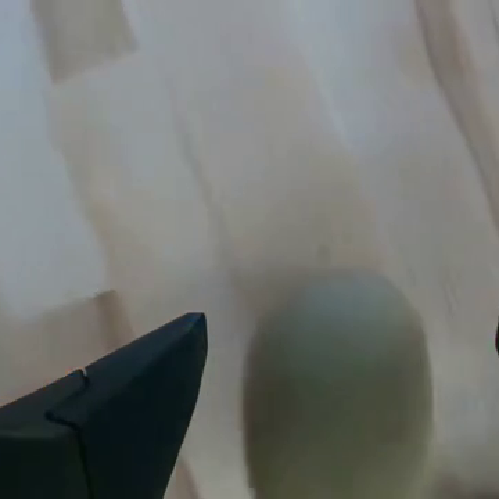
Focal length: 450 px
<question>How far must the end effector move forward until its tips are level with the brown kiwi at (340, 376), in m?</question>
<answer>0.026 m</answer>
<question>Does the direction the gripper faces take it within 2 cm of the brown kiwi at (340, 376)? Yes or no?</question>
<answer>No</answer>
